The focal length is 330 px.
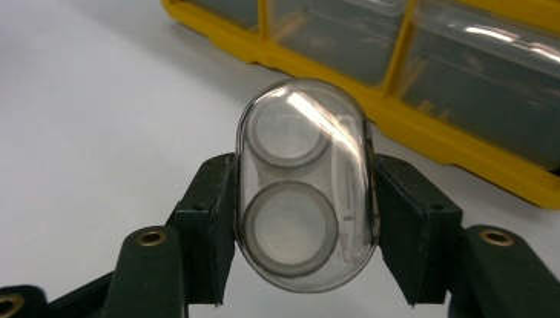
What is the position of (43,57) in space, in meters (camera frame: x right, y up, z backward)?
(-0.239, 0.103, -0.332)

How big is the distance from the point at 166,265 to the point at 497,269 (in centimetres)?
5.9

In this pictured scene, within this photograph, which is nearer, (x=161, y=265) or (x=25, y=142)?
(x=161, y=265)

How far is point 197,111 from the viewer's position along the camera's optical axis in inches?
11.03

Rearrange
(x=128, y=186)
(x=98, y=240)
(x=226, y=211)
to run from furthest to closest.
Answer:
(x=128, y=186) > (x=98, y=240) > (x=226, y=211)

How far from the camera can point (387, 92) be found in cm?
24.3

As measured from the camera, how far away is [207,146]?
0.26 m

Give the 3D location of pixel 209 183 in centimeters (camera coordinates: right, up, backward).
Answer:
(-1.8, -0.6, -8.5)

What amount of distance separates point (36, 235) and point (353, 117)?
0.22m

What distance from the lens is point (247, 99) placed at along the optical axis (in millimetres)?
287

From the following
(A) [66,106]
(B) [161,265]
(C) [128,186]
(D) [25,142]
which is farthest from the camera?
(A) [66,106]

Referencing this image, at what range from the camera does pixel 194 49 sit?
0.33 m

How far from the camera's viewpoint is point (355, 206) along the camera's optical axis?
0.09m

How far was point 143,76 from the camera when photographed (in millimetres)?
310

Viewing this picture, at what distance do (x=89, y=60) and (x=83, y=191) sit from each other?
0.16m

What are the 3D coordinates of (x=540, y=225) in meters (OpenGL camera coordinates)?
(0.165, -0.042, -0.212)

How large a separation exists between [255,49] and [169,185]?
14.3 cm

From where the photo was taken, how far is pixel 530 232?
0.21m

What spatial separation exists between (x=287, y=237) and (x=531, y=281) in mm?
52

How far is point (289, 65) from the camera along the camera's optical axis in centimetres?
28.6

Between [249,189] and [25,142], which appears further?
[25,142]

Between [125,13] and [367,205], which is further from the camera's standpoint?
[125,13]

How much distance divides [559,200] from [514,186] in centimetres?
2.3
